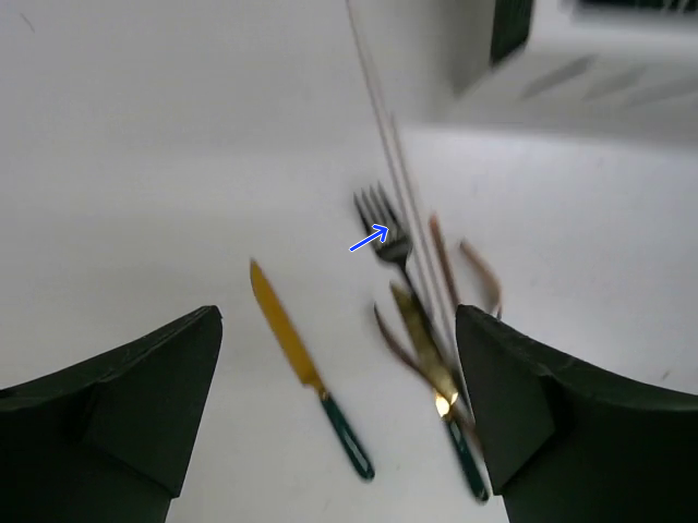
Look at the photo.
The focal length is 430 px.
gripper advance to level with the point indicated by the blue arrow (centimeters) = 13.1
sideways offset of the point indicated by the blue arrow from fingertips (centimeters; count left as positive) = -3.0
